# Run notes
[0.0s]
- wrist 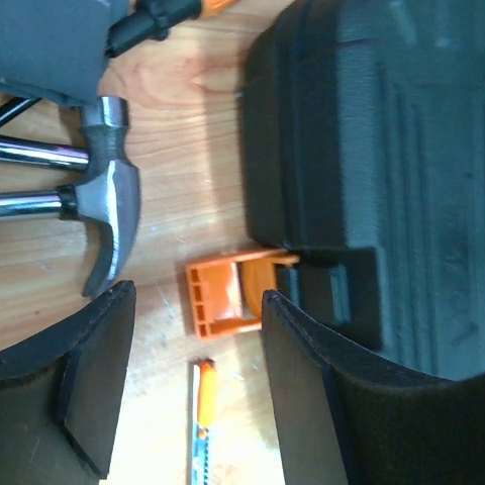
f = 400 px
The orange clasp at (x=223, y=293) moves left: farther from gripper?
Nope

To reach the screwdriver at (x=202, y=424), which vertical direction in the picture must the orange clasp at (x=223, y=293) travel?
Down

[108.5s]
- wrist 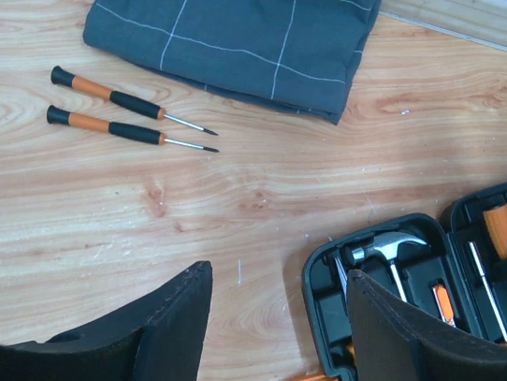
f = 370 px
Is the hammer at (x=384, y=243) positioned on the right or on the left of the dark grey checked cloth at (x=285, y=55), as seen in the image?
Right

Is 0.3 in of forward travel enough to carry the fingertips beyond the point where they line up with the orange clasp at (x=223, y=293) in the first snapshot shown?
Nope

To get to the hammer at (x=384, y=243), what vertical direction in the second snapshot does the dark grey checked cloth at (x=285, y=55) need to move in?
Down

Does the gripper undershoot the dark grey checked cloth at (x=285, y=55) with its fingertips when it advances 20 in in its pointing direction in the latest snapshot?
Nope

